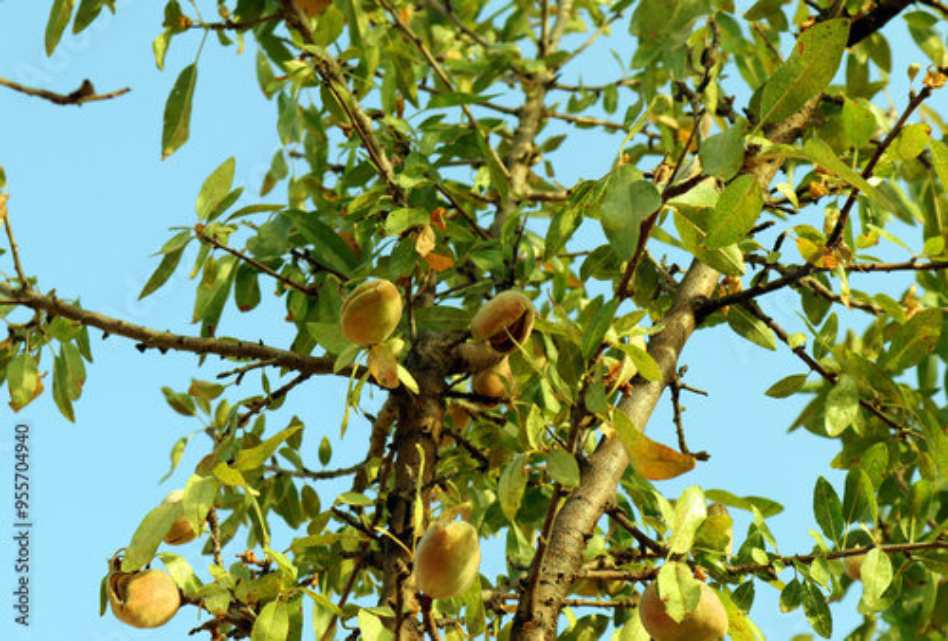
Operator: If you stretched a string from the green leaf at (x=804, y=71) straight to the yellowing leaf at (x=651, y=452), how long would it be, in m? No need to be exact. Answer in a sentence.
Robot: The straight-line distance between the green leaf at (x=804, y=71) and the yellowing leaf at (x=651, y=452) is 0.20 meters.
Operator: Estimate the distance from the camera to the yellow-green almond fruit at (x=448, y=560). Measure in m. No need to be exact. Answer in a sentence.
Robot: From where the picture was taken, the yellow-green almond fruit at (x=448, y=560) is about 0.77 meters away.
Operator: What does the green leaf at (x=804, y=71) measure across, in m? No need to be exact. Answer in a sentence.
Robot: The green leaf at (x=804, y=71) has a width of 0.02 meters.
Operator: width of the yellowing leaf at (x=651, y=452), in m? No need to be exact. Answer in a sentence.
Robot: The width across the yellowing leaf at (x=651, y=452) works out to 0.02 meters.
